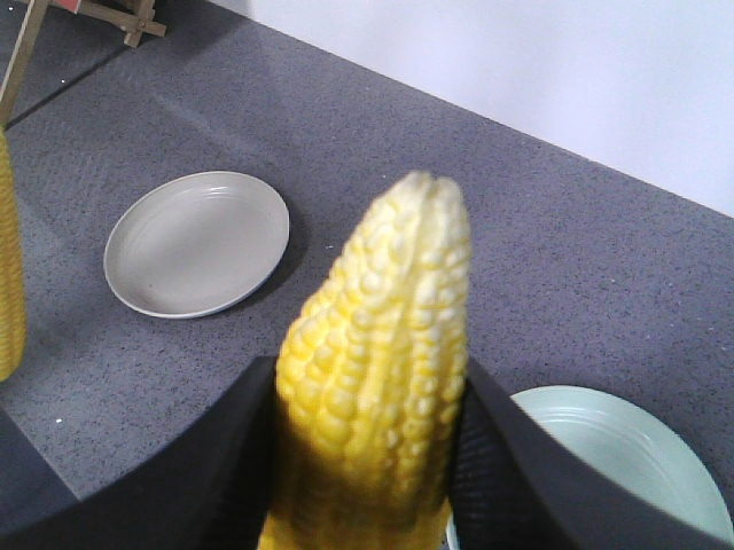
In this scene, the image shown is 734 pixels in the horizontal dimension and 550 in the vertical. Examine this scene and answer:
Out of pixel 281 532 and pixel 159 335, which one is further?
pixel 159 335

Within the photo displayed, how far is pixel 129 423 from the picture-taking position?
0.541m

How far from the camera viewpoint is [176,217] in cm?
68.7

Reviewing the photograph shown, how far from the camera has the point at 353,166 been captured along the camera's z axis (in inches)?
27.44

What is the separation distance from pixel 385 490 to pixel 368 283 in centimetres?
3.6

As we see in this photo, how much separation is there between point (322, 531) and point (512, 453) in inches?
1.56

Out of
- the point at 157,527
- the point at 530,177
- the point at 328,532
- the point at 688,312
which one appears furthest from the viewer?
the point at 530,177

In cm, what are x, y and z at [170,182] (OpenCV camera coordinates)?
(-24.6, -9.3, 70.4)

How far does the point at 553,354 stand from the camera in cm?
52.4

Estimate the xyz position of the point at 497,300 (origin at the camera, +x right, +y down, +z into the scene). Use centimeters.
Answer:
(12.5, 4.2, 56.3)

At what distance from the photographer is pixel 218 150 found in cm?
75.9

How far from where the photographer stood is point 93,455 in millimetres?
529

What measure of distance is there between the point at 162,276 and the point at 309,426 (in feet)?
1.884

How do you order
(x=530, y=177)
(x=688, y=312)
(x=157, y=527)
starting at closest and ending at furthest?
(x=157, y=527), (x=688, y=312), (x=530, y=177)

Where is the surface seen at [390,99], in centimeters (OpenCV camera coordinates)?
(2.7, -21.3, 76.5)

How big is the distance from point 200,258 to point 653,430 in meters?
0.474

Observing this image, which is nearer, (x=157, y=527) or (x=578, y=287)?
(x=157, y=527)

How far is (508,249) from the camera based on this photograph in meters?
0.599

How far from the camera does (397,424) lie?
0.322 ft

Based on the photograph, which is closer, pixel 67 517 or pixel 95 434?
pixel 67 517

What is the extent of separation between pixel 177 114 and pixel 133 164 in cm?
10.5

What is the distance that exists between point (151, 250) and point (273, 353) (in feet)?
0.668

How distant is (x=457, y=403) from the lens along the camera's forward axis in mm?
105
